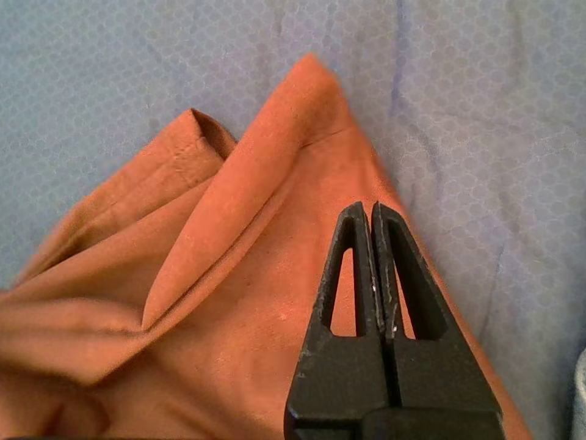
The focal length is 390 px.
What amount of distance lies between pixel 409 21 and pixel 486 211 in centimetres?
11.1

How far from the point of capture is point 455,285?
7.52 inches

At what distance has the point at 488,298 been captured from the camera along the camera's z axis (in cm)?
18.6

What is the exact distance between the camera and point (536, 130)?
0.19 m

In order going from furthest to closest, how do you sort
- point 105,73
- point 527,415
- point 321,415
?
point 105,73 > point 527,415 > point 321,415

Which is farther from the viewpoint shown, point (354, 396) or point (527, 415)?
point (527, 415)

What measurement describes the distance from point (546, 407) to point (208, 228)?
17.6cm

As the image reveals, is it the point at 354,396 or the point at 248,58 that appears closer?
the point at 354,396

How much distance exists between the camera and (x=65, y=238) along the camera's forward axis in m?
0.23

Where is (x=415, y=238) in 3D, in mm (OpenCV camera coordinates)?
(62, 9, 195)

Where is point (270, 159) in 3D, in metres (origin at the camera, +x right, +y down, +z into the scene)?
(-0.010, -0.026, 0.175)

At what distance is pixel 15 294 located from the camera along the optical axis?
0.671 feet

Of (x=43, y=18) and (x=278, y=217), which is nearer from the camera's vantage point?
(x=278, y=217)

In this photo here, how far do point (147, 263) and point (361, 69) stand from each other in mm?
152

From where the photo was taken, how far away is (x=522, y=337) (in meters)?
0.18

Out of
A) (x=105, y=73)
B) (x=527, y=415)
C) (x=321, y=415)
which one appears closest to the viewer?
(x=321, y=415)

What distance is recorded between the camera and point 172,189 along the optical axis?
20.5cm

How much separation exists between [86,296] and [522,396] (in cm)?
21.5

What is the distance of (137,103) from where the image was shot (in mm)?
245

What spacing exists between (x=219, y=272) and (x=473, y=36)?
0.18m

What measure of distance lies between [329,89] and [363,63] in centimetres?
5.8

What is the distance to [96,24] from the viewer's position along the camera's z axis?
0.838ft

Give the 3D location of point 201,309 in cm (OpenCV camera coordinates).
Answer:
(-4.4, 4.3, 19.5)
